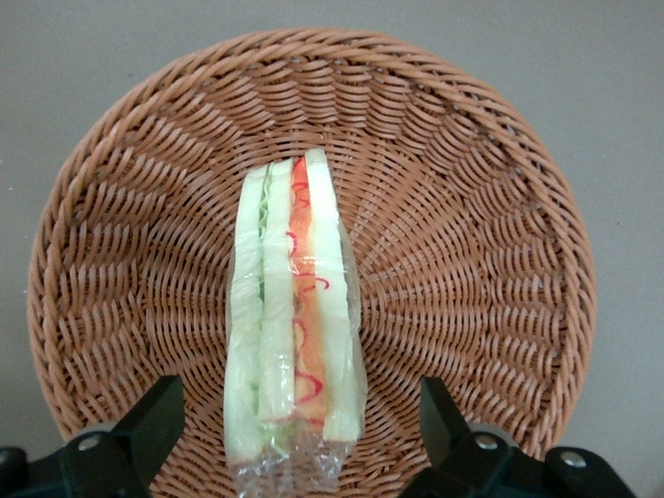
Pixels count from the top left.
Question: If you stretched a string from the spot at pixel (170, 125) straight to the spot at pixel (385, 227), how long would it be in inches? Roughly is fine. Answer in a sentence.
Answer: From the spot at pixel (170, 125) to the spot at pixel (385, 227) it is 5 in.

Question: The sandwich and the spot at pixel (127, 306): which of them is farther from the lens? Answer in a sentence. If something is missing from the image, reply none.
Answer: Between the spot at pixel (127, 306) and the sandwich, the one that lies farther from the camera is the spot at pixel (127, 306).

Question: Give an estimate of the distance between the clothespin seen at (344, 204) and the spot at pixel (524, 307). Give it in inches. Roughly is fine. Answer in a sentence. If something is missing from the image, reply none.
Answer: none

